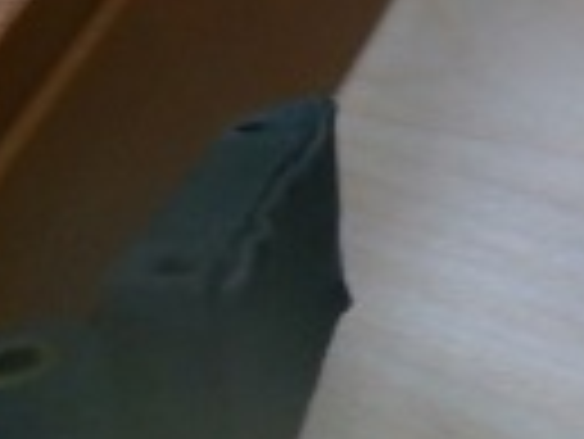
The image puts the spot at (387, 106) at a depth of 15.6 centimetres.
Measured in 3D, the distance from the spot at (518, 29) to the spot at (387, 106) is 2.5 centimetres.
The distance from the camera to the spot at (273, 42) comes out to 13.8 centimetres.
